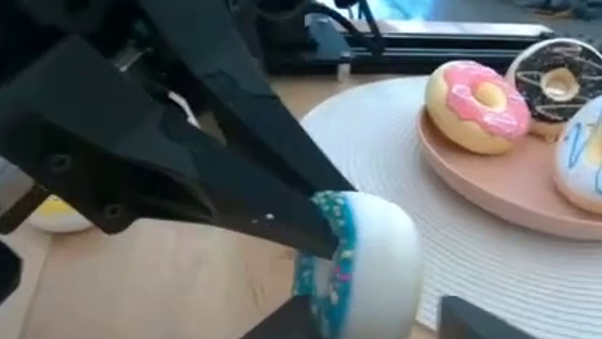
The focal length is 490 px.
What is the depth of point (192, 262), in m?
0.26
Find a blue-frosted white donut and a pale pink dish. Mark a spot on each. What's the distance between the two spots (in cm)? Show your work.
Blue-frosted white donut: at (361, 284), depth ≈ 10.6 cm
Pale pink dish: at (504, 195), depth ≈ 31.4 cm
Difference across the image ≈ 11.0 cm
Depth difference = 31.4 − 10.6 = 20.8 cm
Straight-line distance = √(difference across the image² + depth difference²) = √(11.0² + 20.8²) = 23.5 cm
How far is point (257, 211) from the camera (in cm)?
11.0
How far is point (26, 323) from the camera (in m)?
0.22
